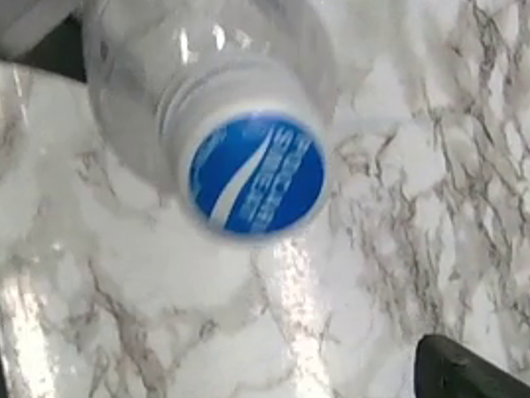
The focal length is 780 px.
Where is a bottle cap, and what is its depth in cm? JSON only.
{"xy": [243, 136], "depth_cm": 13.3}
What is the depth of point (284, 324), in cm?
46.4
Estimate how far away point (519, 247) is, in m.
0.466
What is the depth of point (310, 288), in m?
0.461
